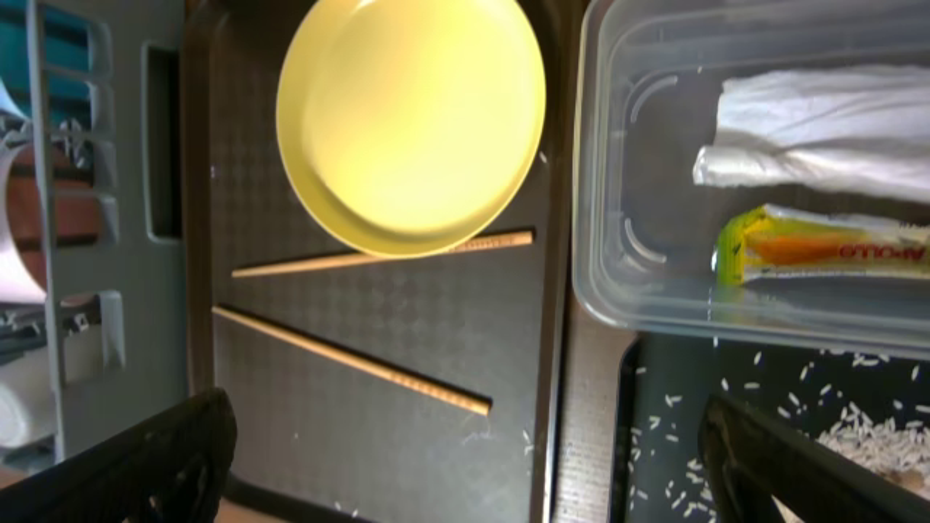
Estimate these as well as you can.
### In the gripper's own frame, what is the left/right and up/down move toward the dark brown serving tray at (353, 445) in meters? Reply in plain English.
The sideways and vertical offset from the gripper's axis to the dark brown serving tray at (353, 445) is 0.082 m left and 0.203 m down.

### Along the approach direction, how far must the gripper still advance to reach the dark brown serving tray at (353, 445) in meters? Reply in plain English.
The remaining forward travel before the fingers are even with the dark brown serving tray at (353, 445) is 0.191 m.

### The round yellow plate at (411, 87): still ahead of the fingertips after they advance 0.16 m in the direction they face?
Yes.

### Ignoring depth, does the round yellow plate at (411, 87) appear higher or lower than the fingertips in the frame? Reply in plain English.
The round yellow plate at (411, 87) is higher in the frame.

